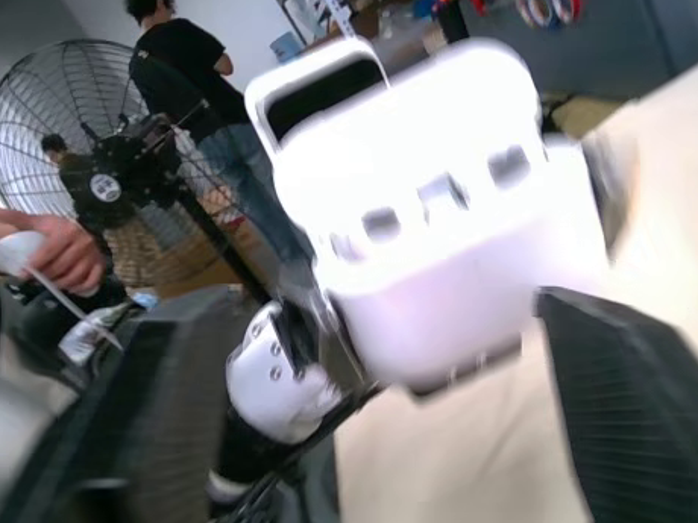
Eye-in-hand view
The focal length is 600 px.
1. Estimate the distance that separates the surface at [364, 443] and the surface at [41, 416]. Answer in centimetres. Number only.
20.6
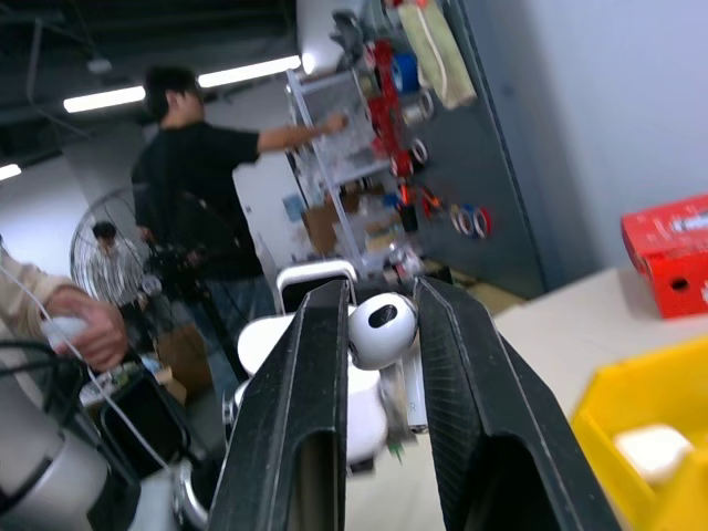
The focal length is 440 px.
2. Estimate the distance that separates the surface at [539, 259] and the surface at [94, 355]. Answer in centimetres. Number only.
91.2
